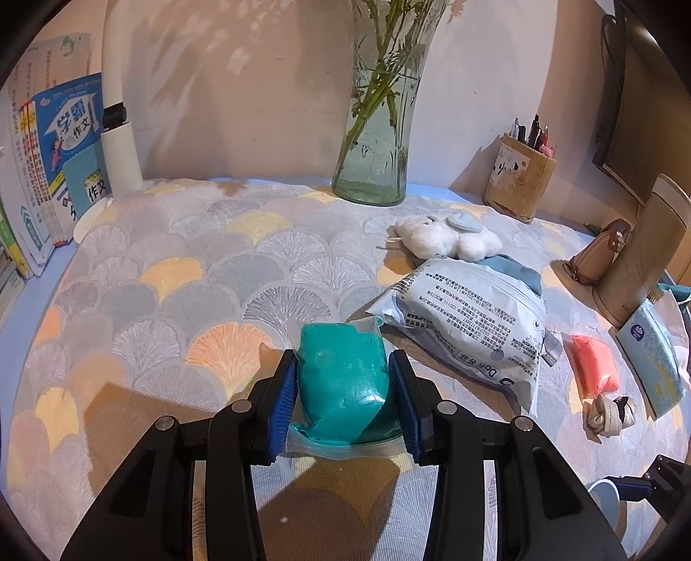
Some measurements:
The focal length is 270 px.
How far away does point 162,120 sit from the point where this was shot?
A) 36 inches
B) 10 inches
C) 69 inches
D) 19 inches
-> B
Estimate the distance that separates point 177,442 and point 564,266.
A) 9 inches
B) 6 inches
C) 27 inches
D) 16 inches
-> D
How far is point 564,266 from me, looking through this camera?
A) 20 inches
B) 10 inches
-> B
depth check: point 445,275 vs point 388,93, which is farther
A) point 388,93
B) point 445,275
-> A
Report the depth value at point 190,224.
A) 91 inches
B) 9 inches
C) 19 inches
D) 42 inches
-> B
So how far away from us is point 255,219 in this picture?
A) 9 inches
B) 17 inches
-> A
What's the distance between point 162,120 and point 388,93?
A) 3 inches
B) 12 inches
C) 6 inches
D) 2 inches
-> B
